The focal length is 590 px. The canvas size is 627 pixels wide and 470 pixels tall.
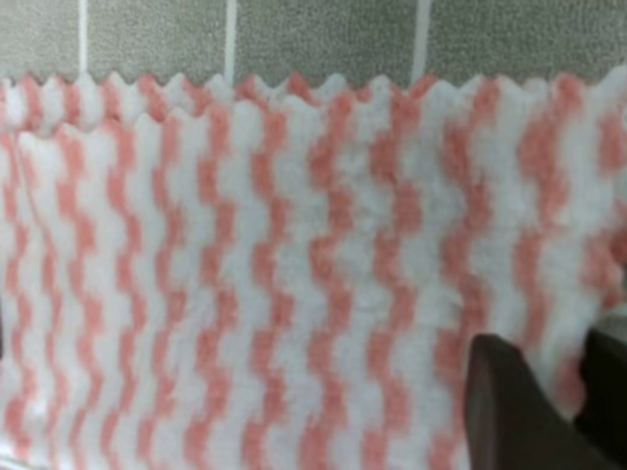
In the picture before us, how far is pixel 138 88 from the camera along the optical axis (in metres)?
0.156

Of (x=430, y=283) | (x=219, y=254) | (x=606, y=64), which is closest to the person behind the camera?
(x=606, y=64)

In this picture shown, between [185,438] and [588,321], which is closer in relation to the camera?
[588,321]

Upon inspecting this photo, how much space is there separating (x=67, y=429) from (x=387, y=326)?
10.6 cm

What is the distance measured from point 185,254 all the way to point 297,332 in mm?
39

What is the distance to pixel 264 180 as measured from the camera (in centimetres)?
14.9

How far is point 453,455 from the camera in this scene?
0.433 ft

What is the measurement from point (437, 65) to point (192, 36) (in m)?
0.062

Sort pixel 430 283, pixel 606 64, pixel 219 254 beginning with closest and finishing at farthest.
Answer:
pixel 606 64 → pixel 430 283 → pixel 219 254

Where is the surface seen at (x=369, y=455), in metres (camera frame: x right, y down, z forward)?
(0.016, 0.047, 0.140)

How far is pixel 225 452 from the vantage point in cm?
15.3

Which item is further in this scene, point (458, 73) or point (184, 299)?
point (184, 299)

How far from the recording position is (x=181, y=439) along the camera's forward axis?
0.159m

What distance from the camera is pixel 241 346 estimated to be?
15.3 cm

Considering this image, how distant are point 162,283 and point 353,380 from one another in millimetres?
60

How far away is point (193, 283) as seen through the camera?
160mm

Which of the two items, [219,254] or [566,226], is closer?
[566,226]

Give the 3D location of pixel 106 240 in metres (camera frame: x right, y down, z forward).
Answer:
(-0.054, -0.003, 0.166)

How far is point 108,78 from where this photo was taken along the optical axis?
0.160 m

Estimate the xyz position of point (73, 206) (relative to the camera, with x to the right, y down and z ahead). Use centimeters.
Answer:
(-6.3, -1.3, 16.5)

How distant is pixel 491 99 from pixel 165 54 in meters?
0.081

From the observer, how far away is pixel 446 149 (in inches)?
5.07

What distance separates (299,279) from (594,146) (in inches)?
2.76
